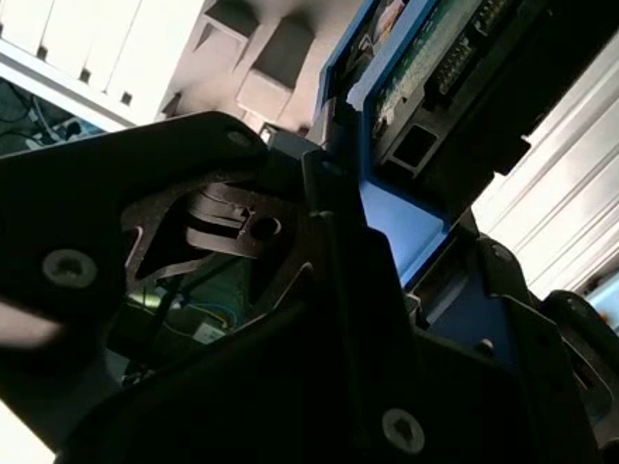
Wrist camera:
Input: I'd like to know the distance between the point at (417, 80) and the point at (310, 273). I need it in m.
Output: distance from the point at (417, 80) to the point at (310, 273) is roughly 0.059 m
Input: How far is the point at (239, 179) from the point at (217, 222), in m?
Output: The direct distance between the point at (239, 179) and the point at (217, 222) works out to 0.012 m.
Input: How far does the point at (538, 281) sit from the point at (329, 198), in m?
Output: The estimated distance from the point at (538, 281) to the point at (329, 198) is 0.526 m.
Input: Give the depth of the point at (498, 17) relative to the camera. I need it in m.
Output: Along the camera's viewing axis, the point at (498, 17) is 0.109 m out.
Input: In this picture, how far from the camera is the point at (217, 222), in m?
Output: In this image, the depth of the point at (217, 222) is roughly 0.116 m.
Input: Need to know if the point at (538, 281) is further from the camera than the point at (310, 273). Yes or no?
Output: yes
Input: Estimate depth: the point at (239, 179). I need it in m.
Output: The distance from the camera to the point at (239, 179) is 0.109 m.
